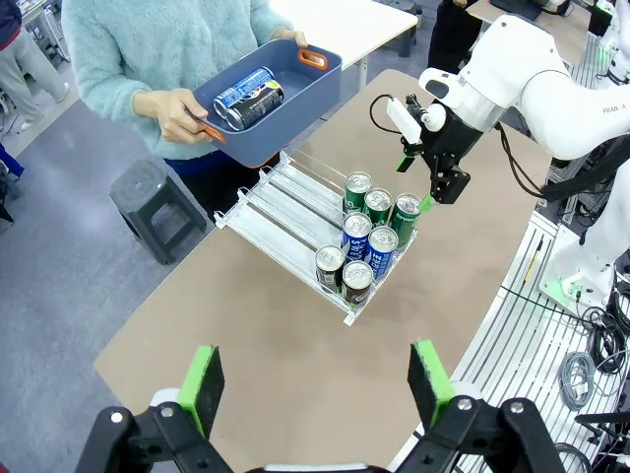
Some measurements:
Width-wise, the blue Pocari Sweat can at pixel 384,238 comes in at 4.4 centimeters.
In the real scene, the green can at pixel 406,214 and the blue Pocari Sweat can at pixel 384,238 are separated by 6.6 centimeters, point to point.
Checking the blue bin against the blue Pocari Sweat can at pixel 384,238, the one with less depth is the blue Pocari Sweat can.
